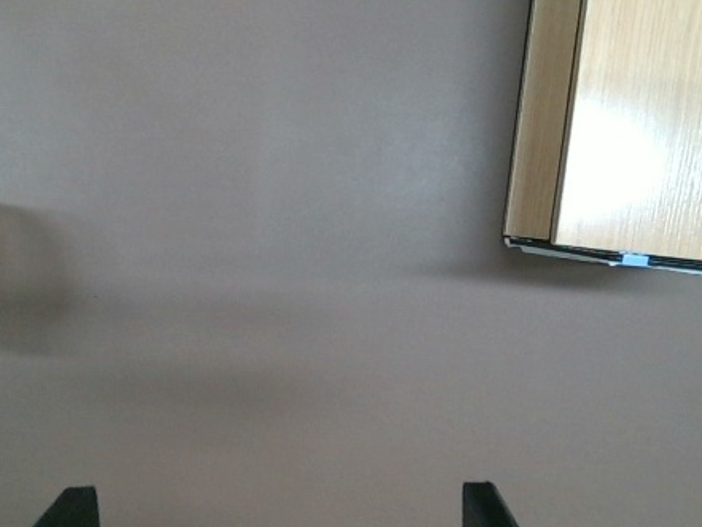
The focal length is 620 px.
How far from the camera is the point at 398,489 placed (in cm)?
64.9

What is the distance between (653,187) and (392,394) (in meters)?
0.319

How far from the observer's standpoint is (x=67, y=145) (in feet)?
2.012

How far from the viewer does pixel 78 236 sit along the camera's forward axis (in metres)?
0.622

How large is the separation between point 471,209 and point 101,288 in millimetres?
390

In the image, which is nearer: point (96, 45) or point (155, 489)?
point (96, 45)

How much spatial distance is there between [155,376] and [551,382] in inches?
16.24

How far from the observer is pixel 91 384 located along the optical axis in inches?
25.02

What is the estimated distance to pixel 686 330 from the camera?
0.637 meters

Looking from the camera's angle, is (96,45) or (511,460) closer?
(96,45)

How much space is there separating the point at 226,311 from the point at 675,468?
1.629 ft

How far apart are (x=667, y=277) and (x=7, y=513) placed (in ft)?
2.435

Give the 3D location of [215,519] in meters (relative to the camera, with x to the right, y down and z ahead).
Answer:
(-0.145, 0.276, 0.650)

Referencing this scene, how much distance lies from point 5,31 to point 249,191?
0.295 m

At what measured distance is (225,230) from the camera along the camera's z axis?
2.044 feet

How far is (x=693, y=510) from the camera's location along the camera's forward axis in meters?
0.654

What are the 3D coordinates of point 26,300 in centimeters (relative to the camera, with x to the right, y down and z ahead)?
(-34.1, 3.8, 62.7)

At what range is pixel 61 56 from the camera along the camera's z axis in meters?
0.605

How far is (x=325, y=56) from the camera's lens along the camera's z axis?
609mm

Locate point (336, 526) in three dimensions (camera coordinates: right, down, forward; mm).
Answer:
(-16, 281, 651)
